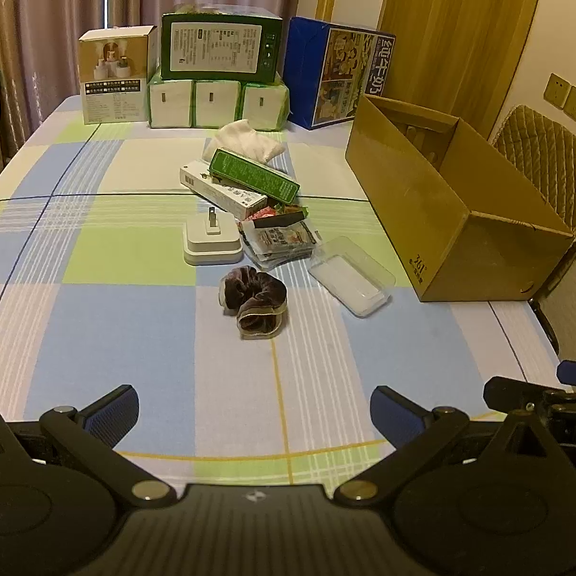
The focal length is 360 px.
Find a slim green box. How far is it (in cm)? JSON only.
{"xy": [231, 166], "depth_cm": 41.8}
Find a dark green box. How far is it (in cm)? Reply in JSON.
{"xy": [202, 46], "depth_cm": 47.6}
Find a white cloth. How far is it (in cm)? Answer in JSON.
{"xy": [236, 136], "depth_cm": 46.4}
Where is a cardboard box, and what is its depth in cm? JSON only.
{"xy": [472, 231], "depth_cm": 29.8}
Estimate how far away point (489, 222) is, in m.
0.289
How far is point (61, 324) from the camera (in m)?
0.307
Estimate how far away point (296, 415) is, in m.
0.280
